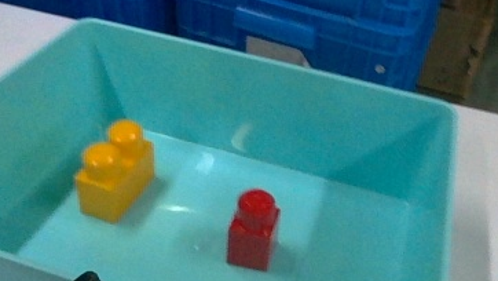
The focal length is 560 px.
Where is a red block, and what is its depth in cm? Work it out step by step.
Location: (255, 221)
Opposite edges: (232, 223), (275, 233)
Size in pixels = √((275 − 232)² + (233 − 223)²) = 44 px
Physical size ≈ 3.1 cm
Distance from the camera = focal length × physical size ÷ size in pixels = 560 × 3.1 ÷ 44 = 39.5 cm
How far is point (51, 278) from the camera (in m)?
0.268
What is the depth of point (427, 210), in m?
0.388
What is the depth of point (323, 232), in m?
0.437
